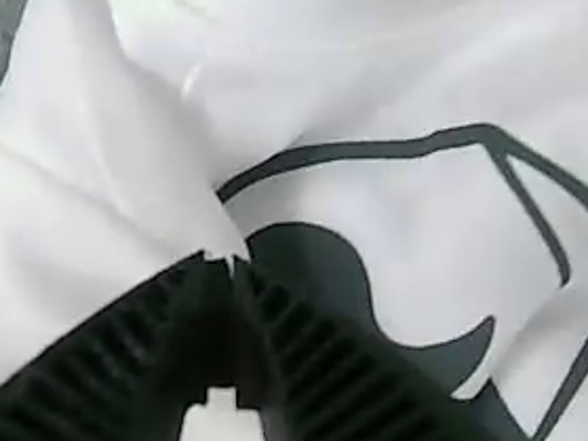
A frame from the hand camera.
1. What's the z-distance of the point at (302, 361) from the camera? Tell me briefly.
From where the picture was taken, the point at (302, 361) is about 11.2 cm away.
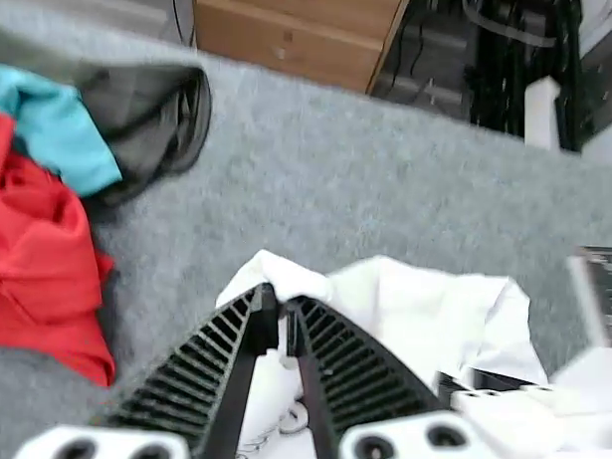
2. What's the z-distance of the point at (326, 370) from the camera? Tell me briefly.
From where the picture was taken, the point at (326, 370) is about 9.6 cm away.
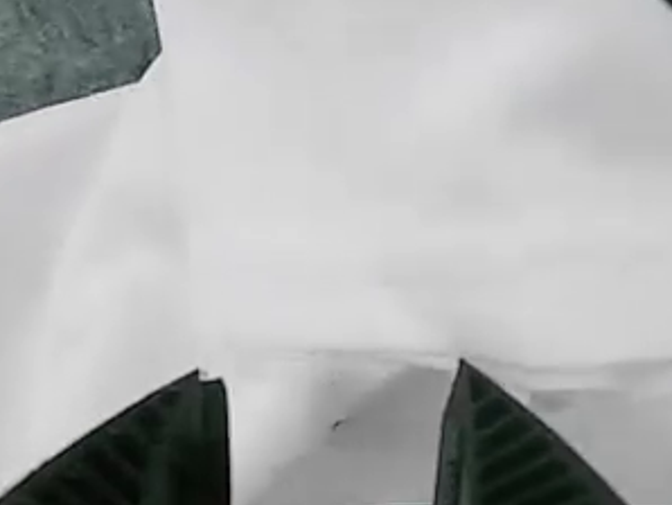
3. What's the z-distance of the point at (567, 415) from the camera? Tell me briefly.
From where the picture was taken, the point at (567, 415) is about 15.8 cm away.
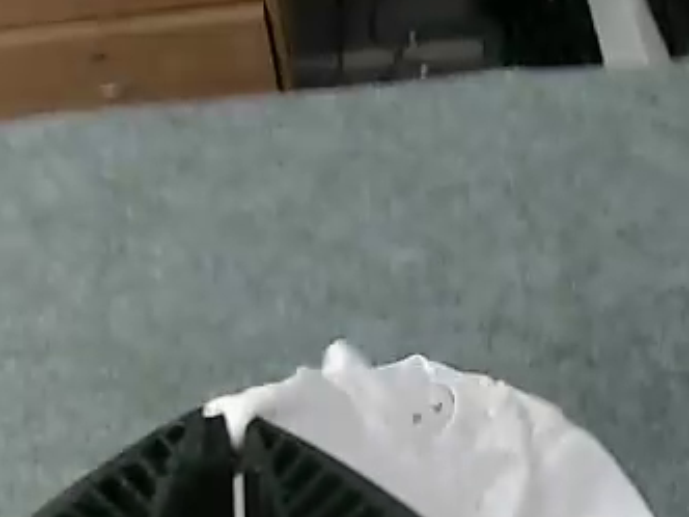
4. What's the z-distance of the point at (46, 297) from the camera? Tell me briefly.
From where the picture was taken, the point at (46, 297) is about 46.0 cm away.
